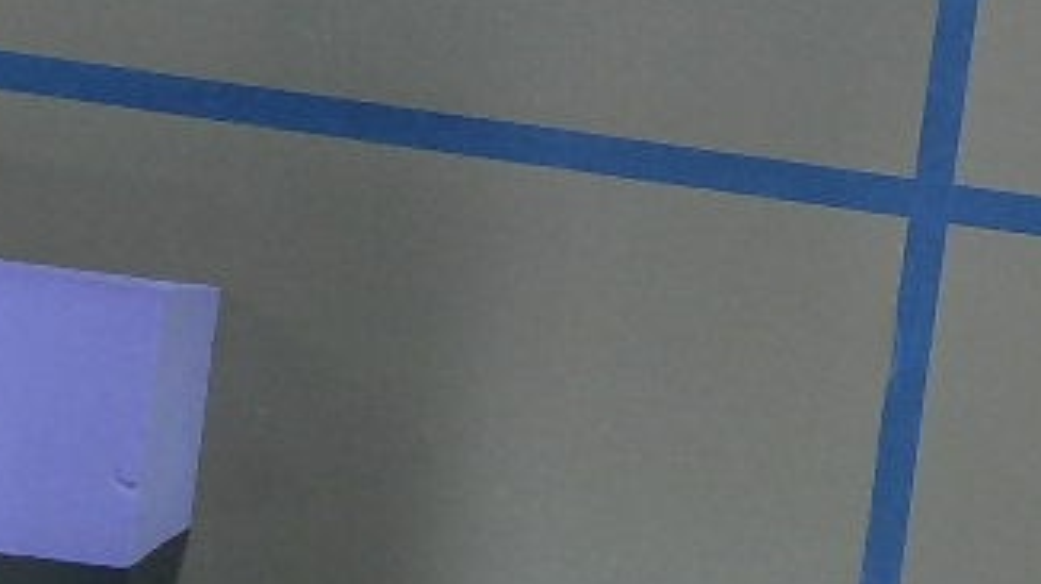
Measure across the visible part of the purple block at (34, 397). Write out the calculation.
Physical size ≈ 6.1 cm
Edges: (14, 554), (51, 269)
Size in the image = √((51 - 14)² + (554 - 269)²) = 287 px
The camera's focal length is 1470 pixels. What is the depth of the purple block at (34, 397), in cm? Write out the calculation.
Distance from the camera = focal length · physical size / size in the image = 1470 · 6.1 / 287 = 31.2 cm
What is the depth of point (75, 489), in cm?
31.2
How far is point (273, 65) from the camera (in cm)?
37.6
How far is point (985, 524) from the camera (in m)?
0.37
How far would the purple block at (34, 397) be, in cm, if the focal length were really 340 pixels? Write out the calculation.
Distance from the camera = focal length · physical size / size in the image = 340 · 6.1 / 287 = 7.2 cm
